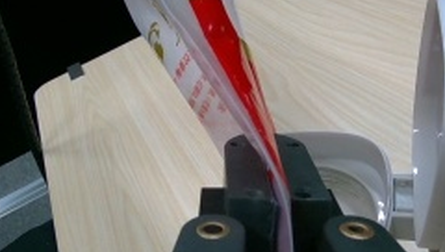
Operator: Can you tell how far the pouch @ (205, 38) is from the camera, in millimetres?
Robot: 86 mm
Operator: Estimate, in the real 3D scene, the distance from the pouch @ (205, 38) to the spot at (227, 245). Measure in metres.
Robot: 0.043 m
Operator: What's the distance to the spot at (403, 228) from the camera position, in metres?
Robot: 0.159 m
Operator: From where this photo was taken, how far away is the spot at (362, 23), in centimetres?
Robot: 46.1 cm
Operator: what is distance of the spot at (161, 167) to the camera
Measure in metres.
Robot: 0.374 m
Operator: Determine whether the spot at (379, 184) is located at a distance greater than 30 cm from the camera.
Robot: no
